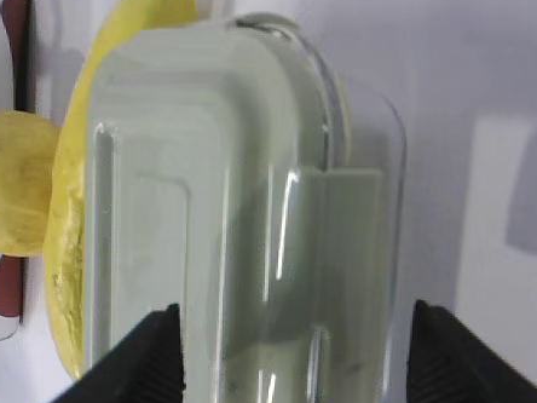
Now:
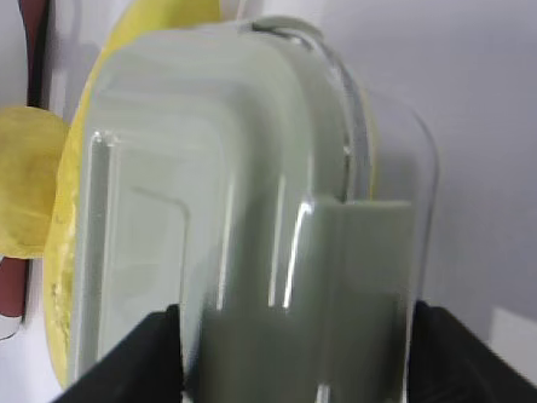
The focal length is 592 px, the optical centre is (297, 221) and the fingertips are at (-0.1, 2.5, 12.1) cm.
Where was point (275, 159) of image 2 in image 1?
[264, 137]
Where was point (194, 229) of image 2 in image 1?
[195, 204]
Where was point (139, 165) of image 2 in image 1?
[141, 151]
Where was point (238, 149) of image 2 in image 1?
[232, 131]
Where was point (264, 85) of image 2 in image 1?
[252, 74]
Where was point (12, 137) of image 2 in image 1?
[6, 140]
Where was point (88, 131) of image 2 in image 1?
[92, 123]
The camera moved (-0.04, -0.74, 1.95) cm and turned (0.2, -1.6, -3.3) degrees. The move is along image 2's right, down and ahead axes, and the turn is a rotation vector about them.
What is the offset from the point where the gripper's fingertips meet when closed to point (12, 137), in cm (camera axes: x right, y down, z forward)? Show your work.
In image 1: (6, 140)
Lens distortion: small
With the camera's turn undone = (6, 140) rotated by (-0.2, 1.6, 3.3) degrees = (31, 127)
Shift in x = 31 − 12 = 19 px
Pixels from centre = 31 − 297 = -266 px
Depth = (focal length × move right − pixels from centre × move ahead) / shift = (592 × (-0.04) − (-266) × 1.95) / 19 = (-23.68 − (-518.7)) / 19 = 495.02 / 19 = 26.1 cm
Right of the camera ≈ -12.4 cm
Down from the camera ≈ -3.7 cm
Offset = (right, down, depth) − fingertips = (-12.4, -3.7, 26.1) − (-0.1, 2.5, 12.1) = (-12.3, -6.2, 14.0) cm
Between the fingers? no
